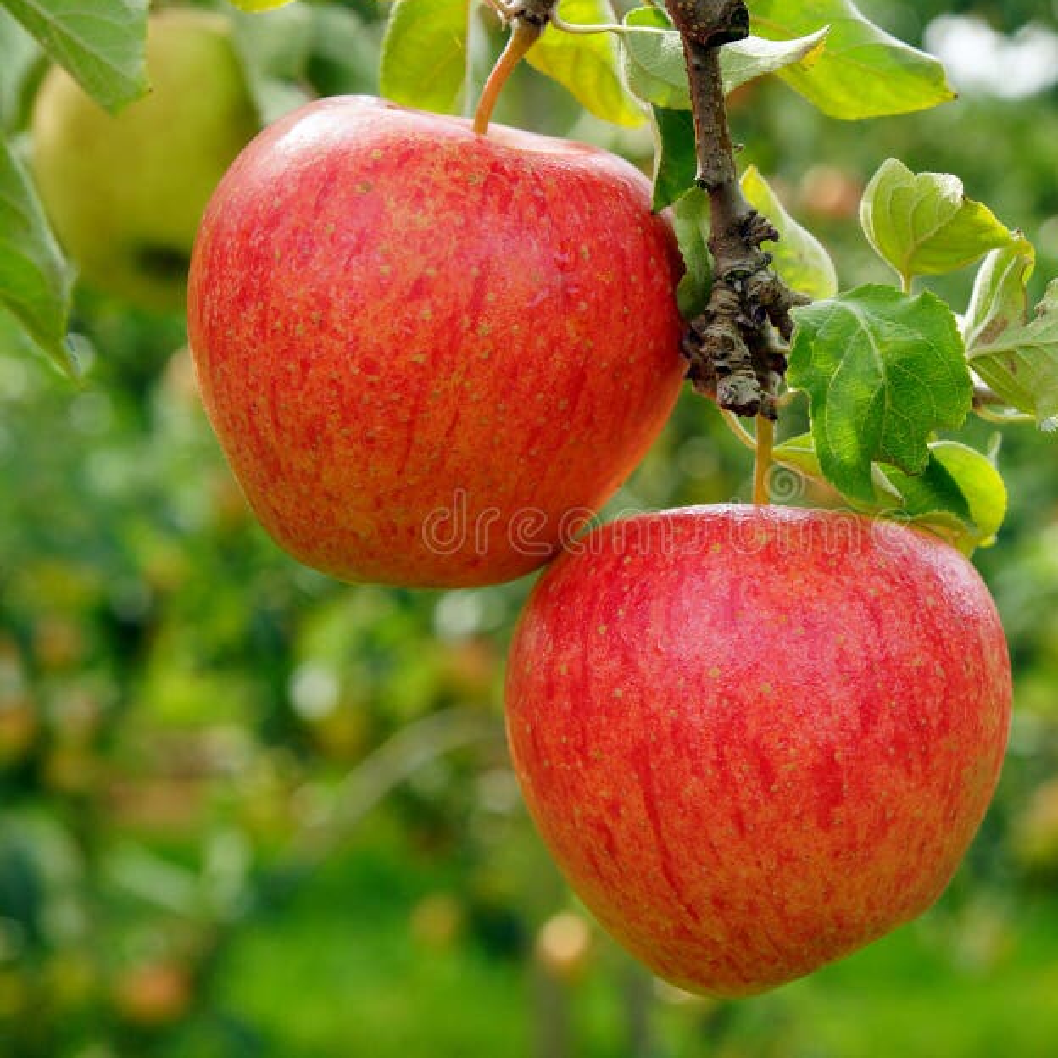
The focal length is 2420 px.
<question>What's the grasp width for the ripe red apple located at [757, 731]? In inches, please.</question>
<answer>3.1 in</answer>
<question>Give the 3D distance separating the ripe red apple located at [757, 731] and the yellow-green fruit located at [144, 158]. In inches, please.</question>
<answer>8.9 in</answer>
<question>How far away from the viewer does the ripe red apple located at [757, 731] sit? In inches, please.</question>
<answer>14.4 in</answer>
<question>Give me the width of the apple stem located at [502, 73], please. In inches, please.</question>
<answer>0.1 in</answer>
